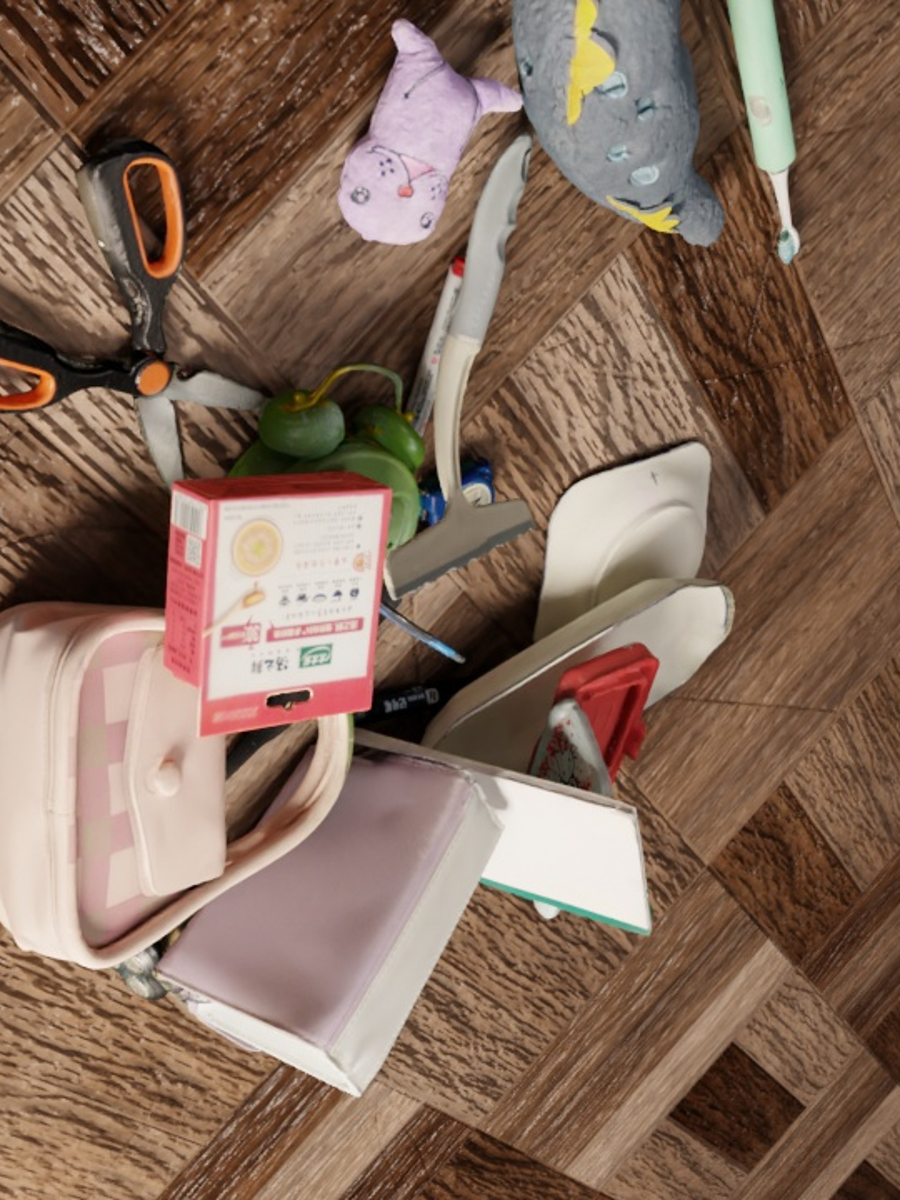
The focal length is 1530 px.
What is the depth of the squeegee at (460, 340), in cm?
88.2
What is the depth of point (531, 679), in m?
1.087
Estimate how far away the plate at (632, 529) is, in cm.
112.4
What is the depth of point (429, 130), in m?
0.793
